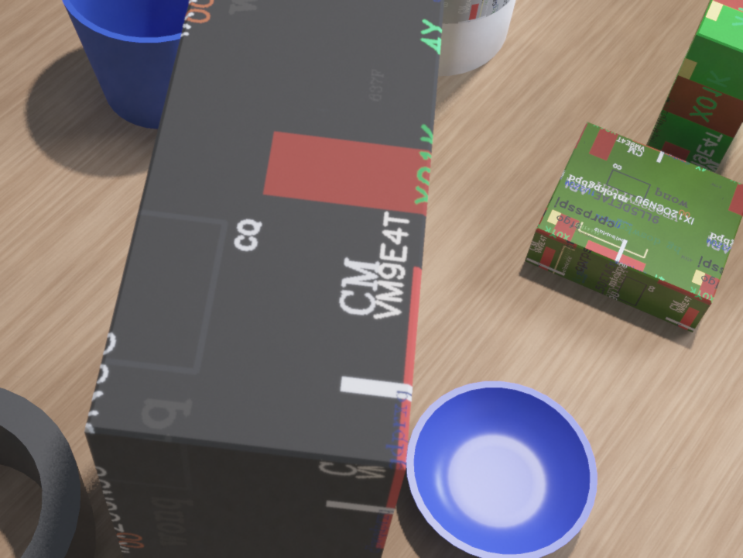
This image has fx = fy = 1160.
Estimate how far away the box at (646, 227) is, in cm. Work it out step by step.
Actual size ≈ 8.6 cm
Edges: (555, 189), (726, 262)
Size in the image = √((726 - 555)² + (262 - 189)²) = 186 px
Distance from the camera = focal length · actual size / size in the image = 1160 · 8.6 / 186 = 53.6 cm
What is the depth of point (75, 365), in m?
0.520
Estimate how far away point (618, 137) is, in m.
0.577
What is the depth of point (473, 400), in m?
0.512
